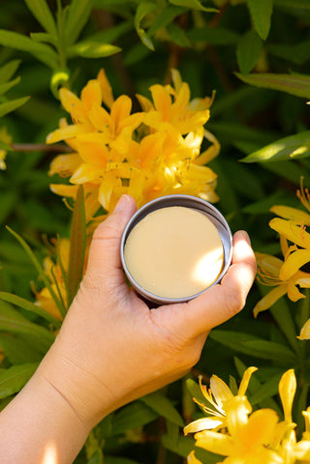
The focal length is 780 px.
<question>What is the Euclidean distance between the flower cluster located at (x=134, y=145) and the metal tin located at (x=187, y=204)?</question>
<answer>Between the flower cluster located at (x=134, y=145) and the metal tin located at (x=187, y=204), the distance is 50 mm.</answer>
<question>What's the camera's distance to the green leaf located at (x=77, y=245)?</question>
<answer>Measured from the camera, the green leaf located at (x=77, y=245) is 500 mm away.</answer>
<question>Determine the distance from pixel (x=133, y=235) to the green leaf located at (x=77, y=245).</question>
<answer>Between pixel (x=133, y=235) and the green leaf located at (x=77, y=245), the distance is 51 mm.</answer>
